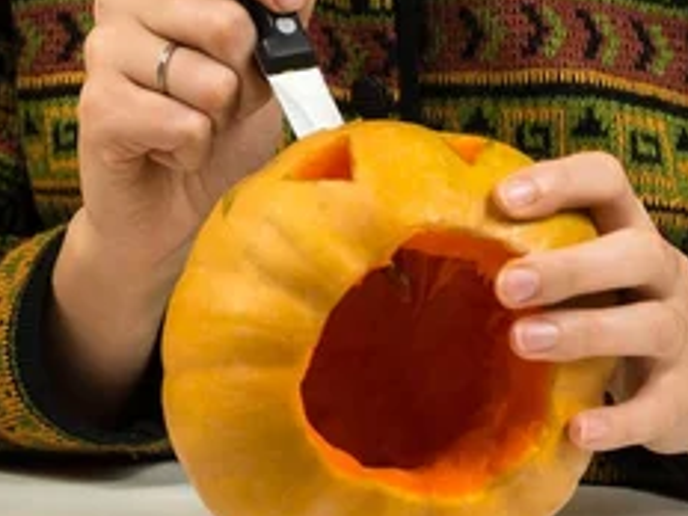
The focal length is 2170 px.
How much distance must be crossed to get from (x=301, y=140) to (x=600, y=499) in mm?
324

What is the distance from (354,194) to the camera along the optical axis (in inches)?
35.2

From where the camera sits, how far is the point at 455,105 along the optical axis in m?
1.33

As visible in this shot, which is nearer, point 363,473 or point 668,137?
point 363,473

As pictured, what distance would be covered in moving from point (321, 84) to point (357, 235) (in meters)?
0.17

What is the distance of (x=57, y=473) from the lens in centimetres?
122

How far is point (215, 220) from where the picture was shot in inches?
36.5

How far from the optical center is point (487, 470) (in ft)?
3.07

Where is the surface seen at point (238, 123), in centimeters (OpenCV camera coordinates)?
(-6, -7, 114)

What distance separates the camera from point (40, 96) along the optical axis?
138cm

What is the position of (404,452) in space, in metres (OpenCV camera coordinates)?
(0.03, 0.09, 1.01)

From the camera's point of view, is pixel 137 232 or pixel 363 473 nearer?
pixel 363 473

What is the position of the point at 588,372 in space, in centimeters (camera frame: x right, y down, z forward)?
(11, 5, 95)

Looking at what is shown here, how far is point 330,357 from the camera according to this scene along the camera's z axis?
101 cm

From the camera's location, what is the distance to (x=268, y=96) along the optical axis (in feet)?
3.50

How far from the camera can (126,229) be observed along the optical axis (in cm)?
115

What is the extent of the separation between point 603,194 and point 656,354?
82 mm

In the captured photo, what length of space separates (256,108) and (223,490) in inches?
9.5

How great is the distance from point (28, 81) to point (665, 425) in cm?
56

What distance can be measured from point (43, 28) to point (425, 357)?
0.47 m
